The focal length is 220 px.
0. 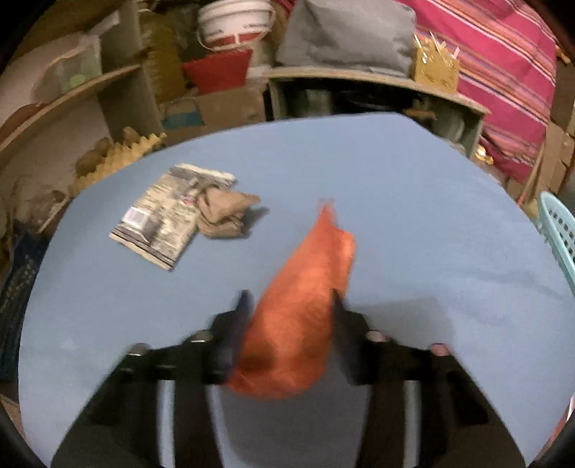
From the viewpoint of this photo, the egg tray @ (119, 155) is 509 mm away.
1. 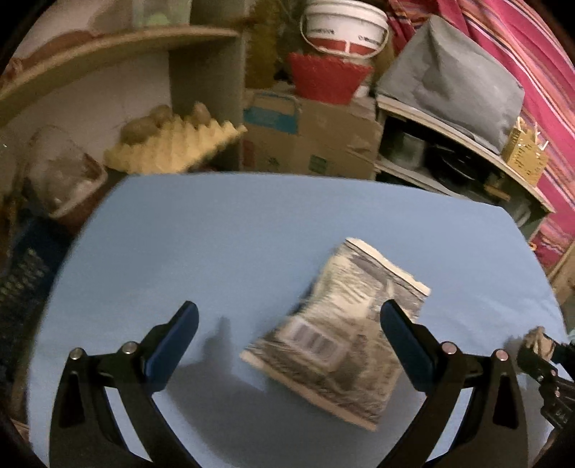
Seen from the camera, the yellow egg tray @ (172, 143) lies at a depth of 425 mm.
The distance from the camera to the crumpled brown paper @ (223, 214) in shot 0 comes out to 163 mm.
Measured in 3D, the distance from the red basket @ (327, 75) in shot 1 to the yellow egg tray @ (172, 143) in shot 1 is 403 mm.
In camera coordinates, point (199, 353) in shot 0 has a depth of 65 mm.
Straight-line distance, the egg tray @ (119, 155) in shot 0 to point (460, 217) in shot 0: 815 mm.
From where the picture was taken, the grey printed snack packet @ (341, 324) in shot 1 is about 122 mm away.
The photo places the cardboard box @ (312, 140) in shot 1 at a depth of 506 mm.
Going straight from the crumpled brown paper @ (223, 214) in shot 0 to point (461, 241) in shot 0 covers 209 mm.
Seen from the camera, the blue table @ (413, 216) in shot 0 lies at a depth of 181 mm.
